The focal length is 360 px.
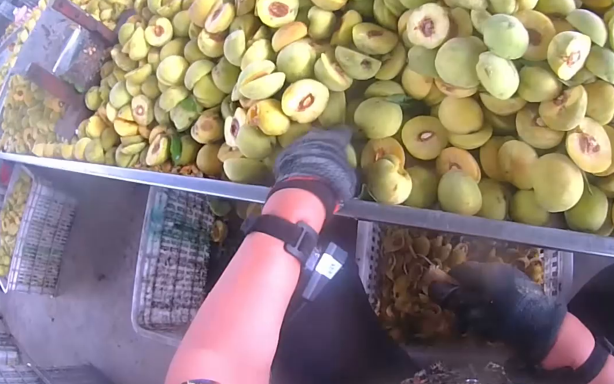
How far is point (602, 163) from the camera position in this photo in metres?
0.293

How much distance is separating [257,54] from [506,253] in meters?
0.547

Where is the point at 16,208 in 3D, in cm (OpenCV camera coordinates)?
(-126.7, 5.6, 116.9)

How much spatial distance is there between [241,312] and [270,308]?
0.031 metres

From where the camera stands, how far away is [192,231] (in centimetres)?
92.7

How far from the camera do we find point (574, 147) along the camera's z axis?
0.305 meters

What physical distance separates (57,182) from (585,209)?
1.664 meters

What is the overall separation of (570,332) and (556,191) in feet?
0.498

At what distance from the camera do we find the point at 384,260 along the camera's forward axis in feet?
2.086

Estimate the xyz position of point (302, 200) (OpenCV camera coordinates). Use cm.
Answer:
(-0.5, 0.9, 36.5)

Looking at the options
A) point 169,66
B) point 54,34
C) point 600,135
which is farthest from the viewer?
point 54,34

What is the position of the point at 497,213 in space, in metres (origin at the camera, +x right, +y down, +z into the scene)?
(0.229, 0.024, 0.388)

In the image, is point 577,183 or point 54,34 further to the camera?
point 54,34

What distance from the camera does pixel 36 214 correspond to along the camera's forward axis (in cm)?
114.4

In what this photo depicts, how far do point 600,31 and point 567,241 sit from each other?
0.810ft

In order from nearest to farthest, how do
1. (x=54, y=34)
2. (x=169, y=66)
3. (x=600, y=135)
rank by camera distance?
1. (x=600, y=135)
2. (x=169, y=66)
3. (x=54, y=34)

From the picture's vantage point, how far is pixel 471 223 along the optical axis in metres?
0.367

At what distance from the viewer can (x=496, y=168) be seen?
401 millimetres

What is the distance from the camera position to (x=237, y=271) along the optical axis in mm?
335

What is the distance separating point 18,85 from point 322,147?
1278 mm

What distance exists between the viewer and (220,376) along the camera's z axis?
0.277 metres
